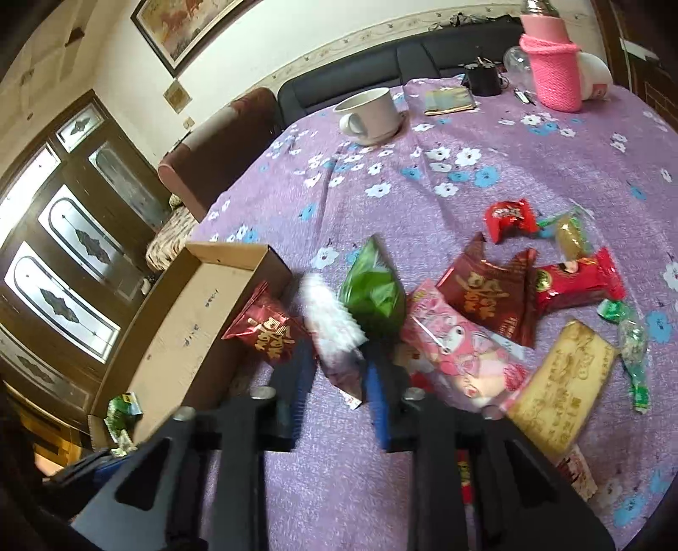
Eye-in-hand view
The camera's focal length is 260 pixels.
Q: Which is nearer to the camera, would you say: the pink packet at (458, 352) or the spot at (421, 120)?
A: The pink packet at (458, 352) is closer.
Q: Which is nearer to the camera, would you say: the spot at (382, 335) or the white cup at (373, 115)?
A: The spot at (382, 335) is closer.
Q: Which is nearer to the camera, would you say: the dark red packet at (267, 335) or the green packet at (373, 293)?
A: The green packet is closer.
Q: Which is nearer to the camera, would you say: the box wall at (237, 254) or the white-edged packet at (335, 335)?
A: The white-edged packet is closer.
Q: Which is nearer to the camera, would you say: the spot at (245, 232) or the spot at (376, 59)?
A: The spot at (245, 232) is closer.
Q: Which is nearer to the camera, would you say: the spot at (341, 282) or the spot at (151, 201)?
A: The spot at (341, 282) is closer.
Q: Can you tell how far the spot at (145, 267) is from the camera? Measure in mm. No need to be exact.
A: I'd estimate 2482 mm.
